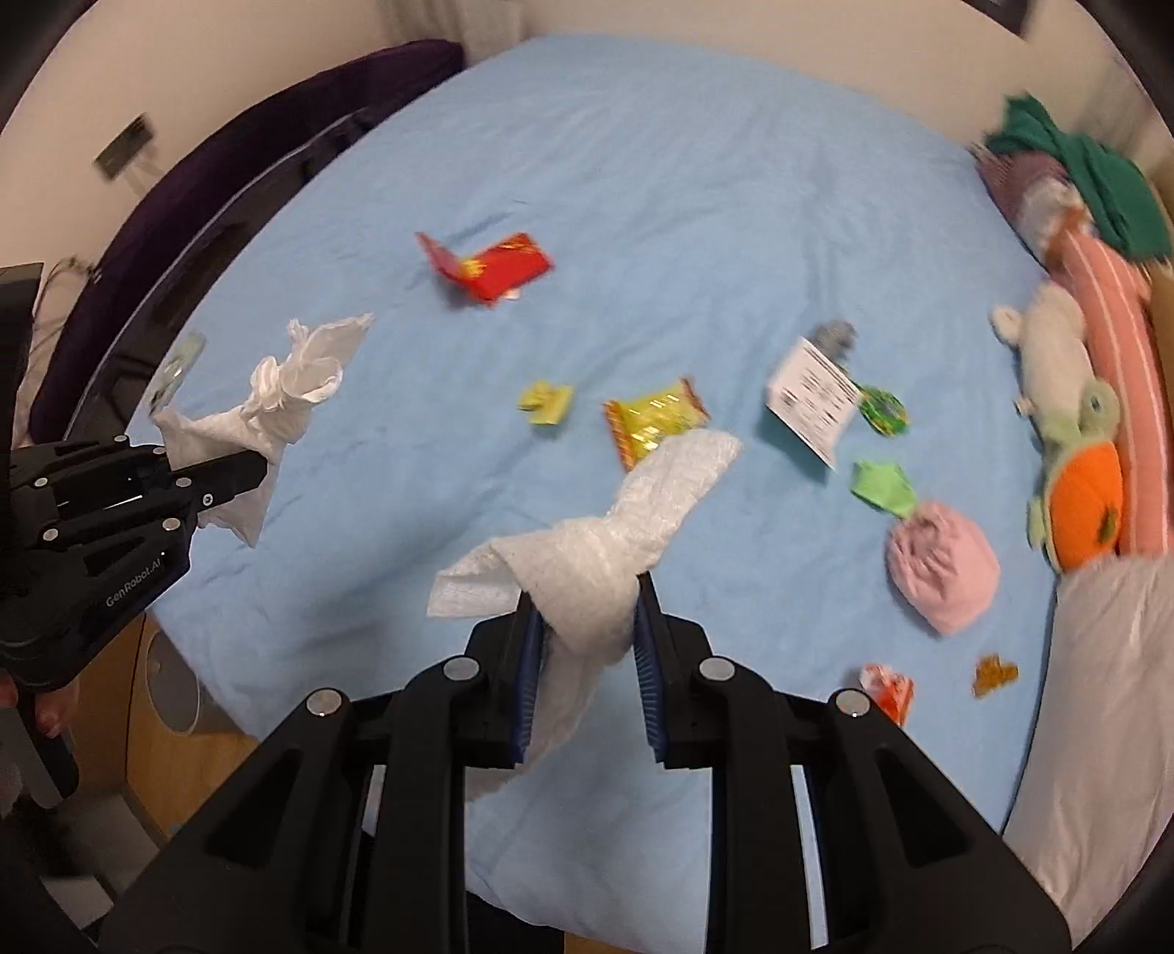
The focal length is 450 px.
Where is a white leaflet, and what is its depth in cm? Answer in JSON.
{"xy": [811, 396], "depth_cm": 37.3}
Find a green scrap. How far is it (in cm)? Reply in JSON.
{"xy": [881, 484], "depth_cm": 33.2}
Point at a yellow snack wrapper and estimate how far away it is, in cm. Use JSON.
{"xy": [654, 425], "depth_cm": 36.2}
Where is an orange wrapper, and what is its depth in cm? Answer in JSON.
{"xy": [888, 690], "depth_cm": 26.5}
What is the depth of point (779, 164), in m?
0.519
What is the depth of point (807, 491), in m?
0.357
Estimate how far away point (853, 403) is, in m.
0.373
